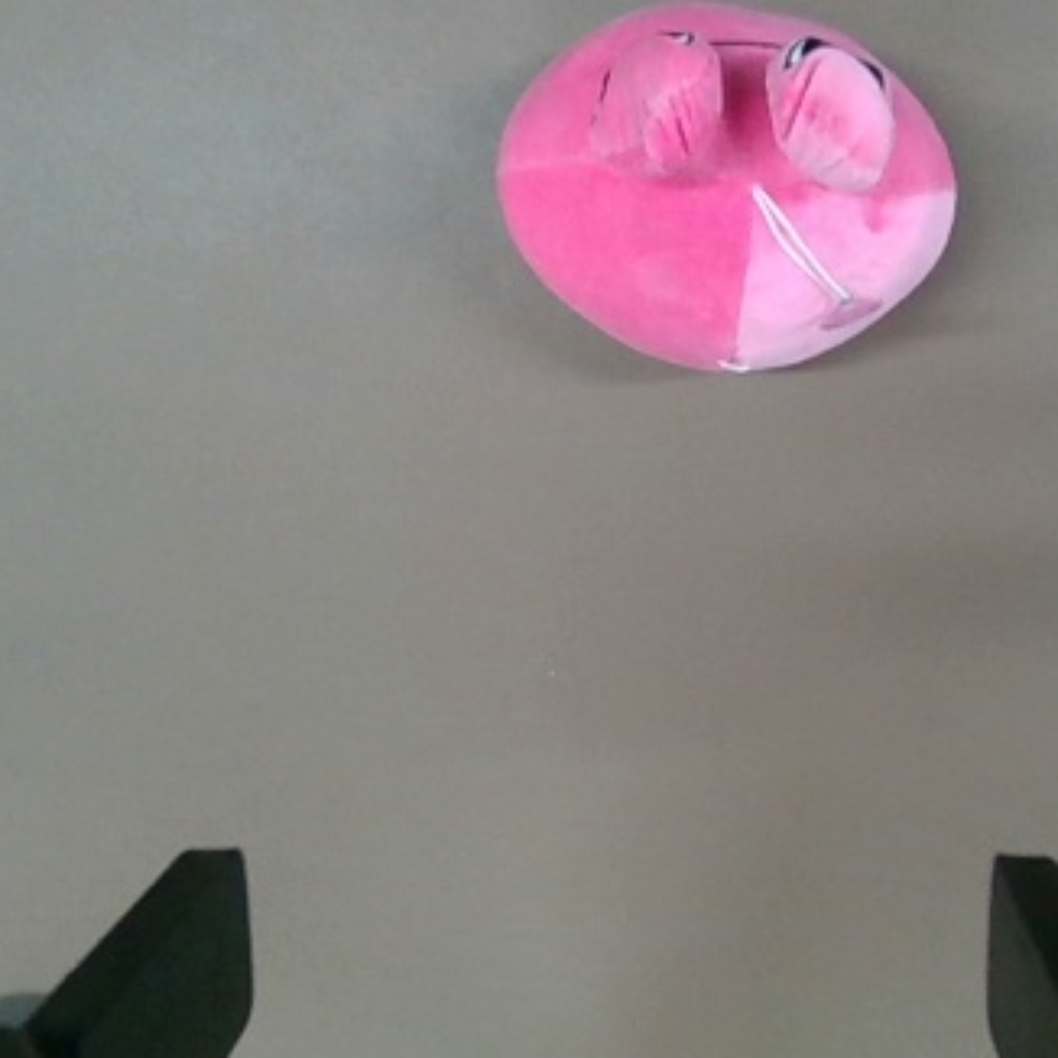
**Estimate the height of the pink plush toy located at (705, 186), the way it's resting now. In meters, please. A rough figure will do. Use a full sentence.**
The pink plush toy located at (705, 186) rises 0.18 m from the table.

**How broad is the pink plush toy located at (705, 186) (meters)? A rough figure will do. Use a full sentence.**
The pink plush toy located at (705, 186) is approximately 0.16 m in width.

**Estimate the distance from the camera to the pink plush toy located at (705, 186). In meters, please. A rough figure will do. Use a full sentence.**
Looking through the camera, the pink plush toy located at (705, 186) is about 0.46 m away.

